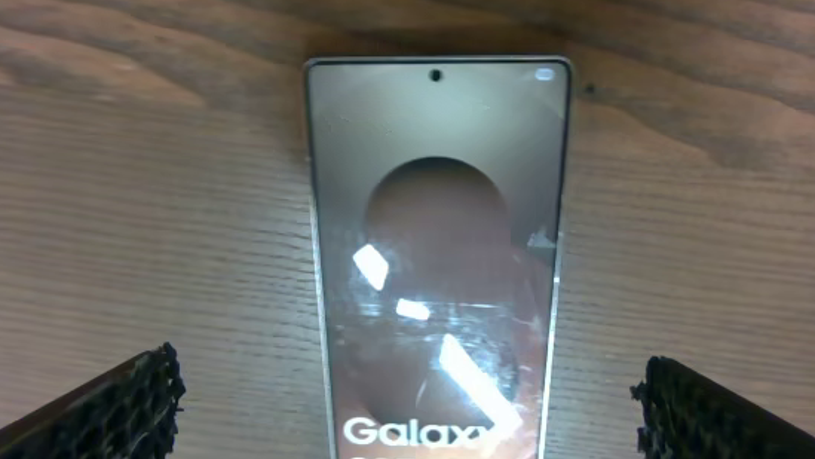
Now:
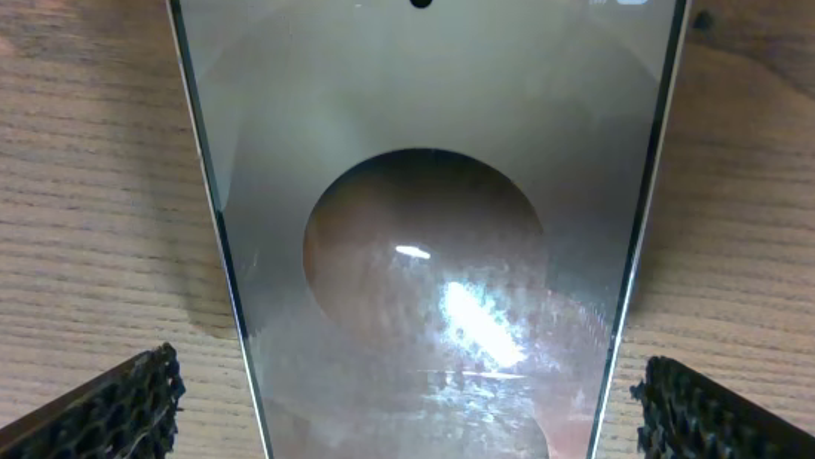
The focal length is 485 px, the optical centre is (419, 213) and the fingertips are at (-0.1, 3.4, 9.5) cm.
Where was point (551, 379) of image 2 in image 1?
[517, 309]
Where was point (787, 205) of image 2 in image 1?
[655, 196]
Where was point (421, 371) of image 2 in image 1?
[433, 304]
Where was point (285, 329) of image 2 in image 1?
[349, 275]
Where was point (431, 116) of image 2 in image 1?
[440, 139]
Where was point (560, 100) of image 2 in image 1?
[510, 130]
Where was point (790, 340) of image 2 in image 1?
[673, 290]
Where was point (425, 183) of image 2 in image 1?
[436, 178]
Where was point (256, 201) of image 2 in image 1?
[338, 188]
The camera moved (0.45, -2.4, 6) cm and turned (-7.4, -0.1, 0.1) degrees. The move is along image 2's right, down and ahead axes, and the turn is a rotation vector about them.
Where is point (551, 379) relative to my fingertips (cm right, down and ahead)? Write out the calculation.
Same point in image 1: (517, 309)
Lens distortion: small
Corrected for the turn = (517, 309) rotated by (7.4, 0.1, -0.1) degrees = (516, 245)
Disparity in y = 245 - 379 = -134 px
Pixels from centre = 245 - 213 = 32 px
Depth = (focal length · move down - pixels from centre · move ahead) / disparity = (485 · (-2.4) - 32 · 6) / (-134) = (-1164 - 192) / (-134) = -1356 / (-134) = 10.1 cm
Right of the camera = (x - centre x) · depth / focal length = (551 - 419) · 10.1 / 485 = 2.7 cm
Down from the camera = (y - centre y) · depth / focal length = (379 - 213) · 10.1 / 485 = 3.5 cm
Offset = (right, down, depth) - fingertips = (2.7, 3.5, 10.1) - (-0.1, 3.4, 9.5) = (2.8, 0.1, 0.6) cm
Between the fingers? maybe
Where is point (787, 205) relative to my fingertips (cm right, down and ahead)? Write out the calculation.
Same point in image 1: (655, 196)
Lens distortion: small
Corrected for the turn = (655, 196) rotated by (7.4, 0.1, -0.1) degrees = (659, 132)
Disparity in x = 659 - 787 = -128 px
Pixels from centre = 659 - 419 = 240 px
Depth = (focal length · move right - pixels from centre · move ahead) / disparity = (485 · 0.45 - 240 · 6) / (-128) = (218.25 - 1440) / (-128) = -1221.75 / (-128) = 9.5 cm
Right of the camera = (x - centre x) · depth / focal length = (787 - 419) · 9.5 / 485 = 7.2 cm
Down from the camera = (y - centre y) · depth / focal length = (205 - 213) · 9.5 / 485 = -0.2 cm
Offset = (right, down, depth) - fingertips = (7.2, -0.2, 9.5) - (-0.1, 3.4, 9.5) = (7.3, -3.6, 0.0) cm
Between the fingers? no
